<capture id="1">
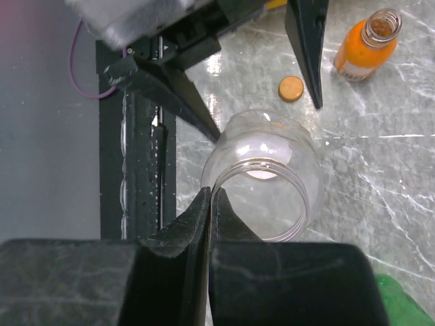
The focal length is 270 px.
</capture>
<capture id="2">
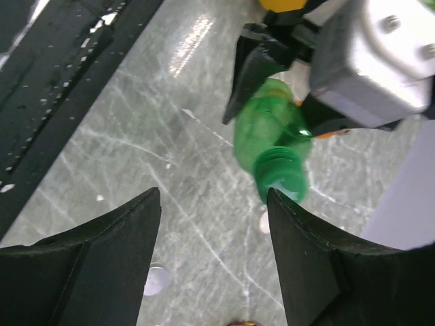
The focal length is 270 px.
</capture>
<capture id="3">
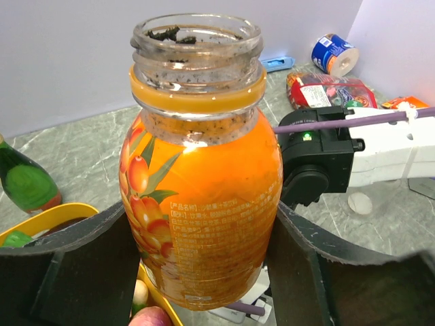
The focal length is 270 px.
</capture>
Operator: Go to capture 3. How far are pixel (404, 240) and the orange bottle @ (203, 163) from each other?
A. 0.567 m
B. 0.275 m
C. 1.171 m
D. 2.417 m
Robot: A
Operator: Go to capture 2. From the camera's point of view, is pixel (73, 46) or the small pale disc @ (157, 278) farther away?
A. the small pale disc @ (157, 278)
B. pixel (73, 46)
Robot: A
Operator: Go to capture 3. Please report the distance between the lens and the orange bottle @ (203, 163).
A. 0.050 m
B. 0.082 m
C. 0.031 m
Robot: B
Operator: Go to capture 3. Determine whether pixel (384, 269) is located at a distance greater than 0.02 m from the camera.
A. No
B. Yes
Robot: B
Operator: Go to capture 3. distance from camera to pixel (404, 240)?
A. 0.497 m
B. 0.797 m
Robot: A
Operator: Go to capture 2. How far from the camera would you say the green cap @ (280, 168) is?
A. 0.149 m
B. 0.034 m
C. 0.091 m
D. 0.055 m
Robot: A
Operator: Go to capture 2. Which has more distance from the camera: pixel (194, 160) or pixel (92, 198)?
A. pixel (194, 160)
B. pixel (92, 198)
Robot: A
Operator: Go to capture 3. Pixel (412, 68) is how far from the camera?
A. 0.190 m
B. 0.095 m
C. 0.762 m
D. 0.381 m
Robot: C
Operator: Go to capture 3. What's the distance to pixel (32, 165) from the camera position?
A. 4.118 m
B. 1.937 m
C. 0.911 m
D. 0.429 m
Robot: D
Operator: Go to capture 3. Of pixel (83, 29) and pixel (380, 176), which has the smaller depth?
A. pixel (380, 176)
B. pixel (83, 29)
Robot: A
